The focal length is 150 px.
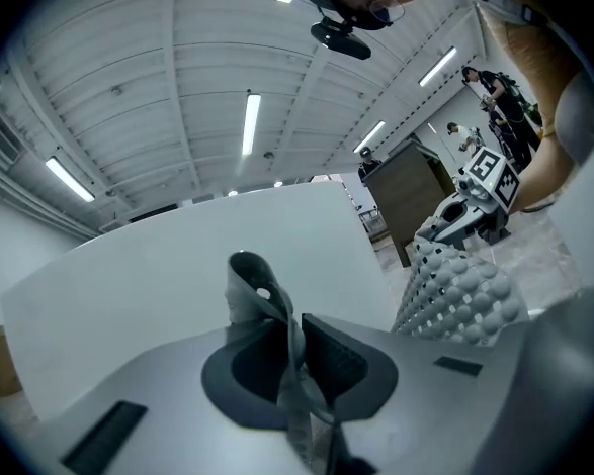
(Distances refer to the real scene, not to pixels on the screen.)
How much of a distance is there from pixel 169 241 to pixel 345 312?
1.454ft

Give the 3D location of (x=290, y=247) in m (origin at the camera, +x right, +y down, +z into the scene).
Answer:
(-0.014, 0.022, 0.356)

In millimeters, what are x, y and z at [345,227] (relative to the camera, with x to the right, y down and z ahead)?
(145, -29, 446)

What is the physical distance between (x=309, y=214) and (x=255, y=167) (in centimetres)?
361.6

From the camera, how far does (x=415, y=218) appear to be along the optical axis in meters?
0.861

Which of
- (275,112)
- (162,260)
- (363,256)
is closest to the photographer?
(162,260)

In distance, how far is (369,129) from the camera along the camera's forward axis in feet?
11.380

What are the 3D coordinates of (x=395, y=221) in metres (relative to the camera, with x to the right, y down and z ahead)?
(0.703, -0.115, 0.997)

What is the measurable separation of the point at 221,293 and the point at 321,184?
0.397 metres

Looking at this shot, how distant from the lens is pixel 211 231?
0.293 m

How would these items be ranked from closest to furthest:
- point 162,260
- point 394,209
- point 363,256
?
point 162,260, point 363,256, point 394,209

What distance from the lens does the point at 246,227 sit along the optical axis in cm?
32.6

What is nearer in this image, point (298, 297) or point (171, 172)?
point (298, 297)

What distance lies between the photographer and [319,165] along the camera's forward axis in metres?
4.577

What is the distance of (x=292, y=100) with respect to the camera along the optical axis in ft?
6.900

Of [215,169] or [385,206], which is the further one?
[215,169]

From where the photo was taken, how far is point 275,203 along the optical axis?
1.219ft

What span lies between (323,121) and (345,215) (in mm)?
3405

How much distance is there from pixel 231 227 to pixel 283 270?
0.148 meters

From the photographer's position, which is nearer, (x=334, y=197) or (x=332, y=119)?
(x=334, y=197)

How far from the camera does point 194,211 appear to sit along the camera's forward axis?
0.288 m

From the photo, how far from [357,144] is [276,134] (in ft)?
8.367

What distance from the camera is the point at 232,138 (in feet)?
7.873
